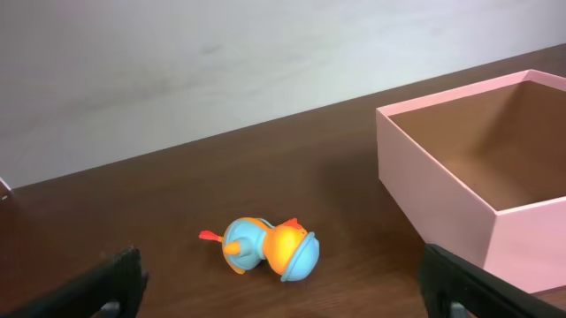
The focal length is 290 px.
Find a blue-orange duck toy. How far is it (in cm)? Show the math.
Location: (256, 241)
Opposite edges: (222, 248), (318, 250)
Size in pixels = √((318 − 222)² + (250 − 248)²) = 96 px
Physical size ≈ 9.4 cm
Depth = focal length × physical size ÷ size in pixels = 290 × 9.4 ÷ 96 = 28.4 cm
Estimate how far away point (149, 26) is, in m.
0.516
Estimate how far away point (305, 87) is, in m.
0.609
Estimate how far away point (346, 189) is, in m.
0.378
